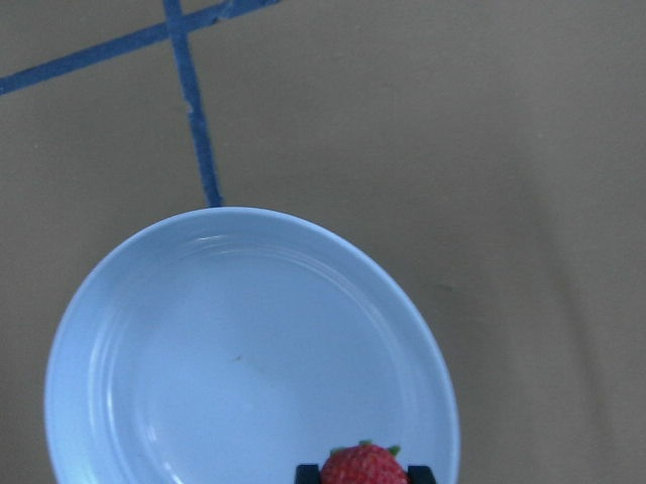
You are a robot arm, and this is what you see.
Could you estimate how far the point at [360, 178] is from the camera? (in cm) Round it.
23 centimeters
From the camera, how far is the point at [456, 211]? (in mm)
222 millimeters
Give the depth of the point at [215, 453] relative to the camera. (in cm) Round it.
24 centimeters
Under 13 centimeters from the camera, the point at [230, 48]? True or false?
False
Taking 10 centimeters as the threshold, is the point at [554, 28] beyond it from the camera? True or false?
True
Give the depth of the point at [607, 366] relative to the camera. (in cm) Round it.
21 centimeters
